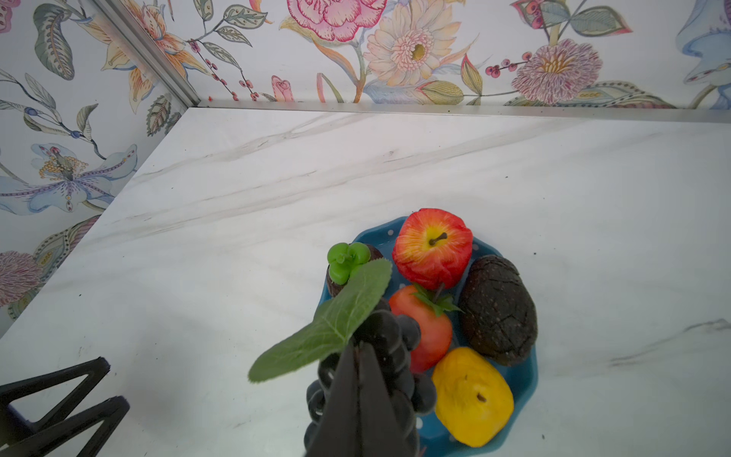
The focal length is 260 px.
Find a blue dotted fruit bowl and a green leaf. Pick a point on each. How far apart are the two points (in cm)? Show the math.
Blue dotted fruit bowl: at (521, 375), depth ≈ 20.5 cm
Green leaf: at (229, 34), depth ≈ 43.9 cm
Offset across the image ≈ 54.2 cm
Depth offset = 43.9 − 20.5 = 23.4 cm
Straight-line distance = √(offset across the image² + depth offset²) = √(54.2² + 23.4²) = 59.0 cm
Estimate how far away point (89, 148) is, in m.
0.48
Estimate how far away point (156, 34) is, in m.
0.49
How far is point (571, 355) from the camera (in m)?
0.22
